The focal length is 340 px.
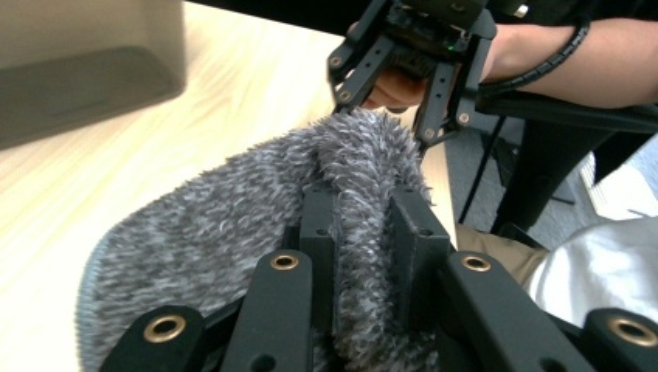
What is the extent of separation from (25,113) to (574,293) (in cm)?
49.4

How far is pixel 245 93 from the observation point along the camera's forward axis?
1.206 feet

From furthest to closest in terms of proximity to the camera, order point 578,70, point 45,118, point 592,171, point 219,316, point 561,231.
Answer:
point 592,171
point 561,231
point 578,70
point 45,118
point 219,316

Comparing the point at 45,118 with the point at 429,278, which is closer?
the point at 429,278

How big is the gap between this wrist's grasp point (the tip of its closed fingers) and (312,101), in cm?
28.4

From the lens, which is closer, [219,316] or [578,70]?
[219,316]

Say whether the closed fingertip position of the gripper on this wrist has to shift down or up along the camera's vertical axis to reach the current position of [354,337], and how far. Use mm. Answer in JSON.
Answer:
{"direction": "down", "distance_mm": 28}

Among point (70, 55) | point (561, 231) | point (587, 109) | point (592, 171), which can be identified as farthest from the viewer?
point (592, 171)

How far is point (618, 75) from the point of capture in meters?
0.335

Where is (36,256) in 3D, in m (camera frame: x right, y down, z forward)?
(-0.189, 0.045, 0.216)

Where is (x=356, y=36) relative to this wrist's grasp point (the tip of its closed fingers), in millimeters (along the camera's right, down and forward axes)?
(6, -96, 84)

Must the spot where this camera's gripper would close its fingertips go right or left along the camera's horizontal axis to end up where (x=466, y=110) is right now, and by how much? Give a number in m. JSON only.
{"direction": "right", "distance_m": 0.068}

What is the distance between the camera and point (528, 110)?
35.9cm

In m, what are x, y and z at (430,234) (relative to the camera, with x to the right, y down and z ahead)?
(0.024, 0.011, 0.079)

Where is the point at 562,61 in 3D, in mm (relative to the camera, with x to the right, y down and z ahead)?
(217, -116, 310)

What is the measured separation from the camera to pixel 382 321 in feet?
0.265

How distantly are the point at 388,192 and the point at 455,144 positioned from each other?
1.482m

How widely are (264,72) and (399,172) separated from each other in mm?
336

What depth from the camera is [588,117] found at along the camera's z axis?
0.369m

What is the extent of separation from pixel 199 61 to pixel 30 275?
27.8 cm

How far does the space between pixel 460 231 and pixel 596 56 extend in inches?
8.77

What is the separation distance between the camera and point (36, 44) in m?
0.230

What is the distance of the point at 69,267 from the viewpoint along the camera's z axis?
8.45 inches

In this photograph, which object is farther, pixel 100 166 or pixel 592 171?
pixel 592 171

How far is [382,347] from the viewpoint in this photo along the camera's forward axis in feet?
0.262

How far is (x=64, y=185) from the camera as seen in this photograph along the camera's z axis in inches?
10.01

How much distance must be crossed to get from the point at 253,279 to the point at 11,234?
0.829 feet
